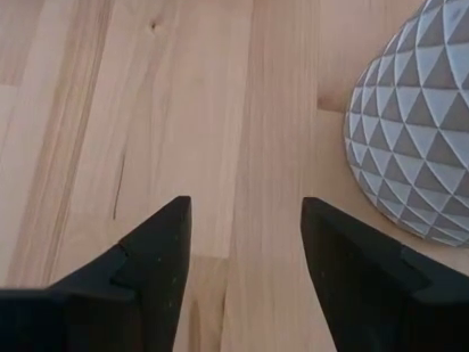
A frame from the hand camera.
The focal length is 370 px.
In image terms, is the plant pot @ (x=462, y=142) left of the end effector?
no
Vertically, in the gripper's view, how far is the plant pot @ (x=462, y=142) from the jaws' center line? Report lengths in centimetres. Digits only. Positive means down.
-1.0
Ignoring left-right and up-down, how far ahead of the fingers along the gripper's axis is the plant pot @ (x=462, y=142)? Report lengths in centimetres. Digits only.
3.0
